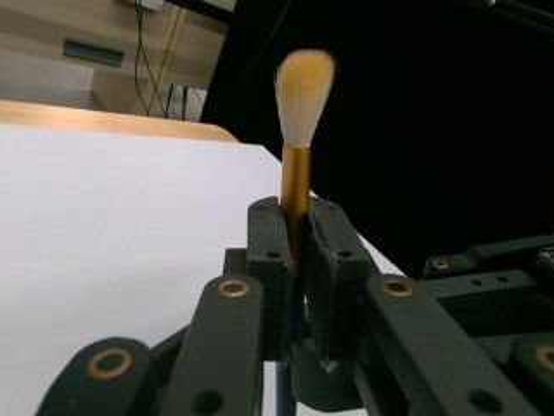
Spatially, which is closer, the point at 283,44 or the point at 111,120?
the point at 111,120

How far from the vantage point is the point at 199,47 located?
1570 millimetres

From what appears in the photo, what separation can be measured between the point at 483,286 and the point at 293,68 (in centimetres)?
10.8

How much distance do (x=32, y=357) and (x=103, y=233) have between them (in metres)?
0.113

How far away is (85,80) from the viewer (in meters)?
1.942

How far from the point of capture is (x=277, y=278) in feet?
0.256

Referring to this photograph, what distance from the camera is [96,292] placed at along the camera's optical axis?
238 mm

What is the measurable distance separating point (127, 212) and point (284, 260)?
27.1 centimetres

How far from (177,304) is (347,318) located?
0.204m

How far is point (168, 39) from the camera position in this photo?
1454mm

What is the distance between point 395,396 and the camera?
0.068 metres

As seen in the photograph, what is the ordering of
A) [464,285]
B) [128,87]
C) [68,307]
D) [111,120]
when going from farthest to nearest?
[128,87] → [111,120] → [68,307] → [464,285]

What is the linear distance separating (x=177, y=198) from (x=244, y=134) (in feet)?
3.940

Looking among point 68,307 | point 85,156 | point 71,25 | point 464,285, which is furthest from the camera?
point 71,25

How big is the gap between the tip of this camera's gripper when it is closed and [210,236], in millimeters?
236

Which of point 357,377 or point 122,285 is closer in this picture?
point 357,377

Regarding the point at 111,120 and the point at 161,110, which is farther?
the point at 161,110

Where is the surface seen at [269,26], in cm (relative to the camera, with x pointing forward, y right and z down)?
(131.5, -2.9, -63.5)

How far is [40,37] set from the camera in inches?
46.24

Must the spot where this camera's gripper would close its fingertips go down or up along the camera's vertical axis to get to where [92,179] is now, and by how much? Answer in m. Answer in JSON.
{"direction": "up", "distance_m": 0.034}

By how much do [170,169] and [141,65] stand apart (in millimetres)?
1234

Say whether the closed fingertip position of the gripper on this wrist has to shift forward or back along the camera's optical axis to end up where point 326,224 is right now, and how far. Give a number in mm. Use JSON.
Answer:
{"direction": "back", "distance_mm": 21}

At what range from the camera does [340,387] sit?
0.361ft

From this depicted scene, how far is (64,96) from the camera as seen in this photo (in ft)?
5.558

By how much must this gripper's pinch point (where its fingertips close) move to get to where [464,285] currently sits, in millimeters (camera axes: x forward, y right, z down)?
(30, 67, 21)

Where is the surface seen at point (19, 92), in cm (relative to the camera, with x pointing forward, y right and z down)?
(153.8, -110.7, -49.6)

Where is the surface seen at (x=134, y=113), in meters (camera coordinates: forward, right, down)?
(1.610, -0.628, -0.415)
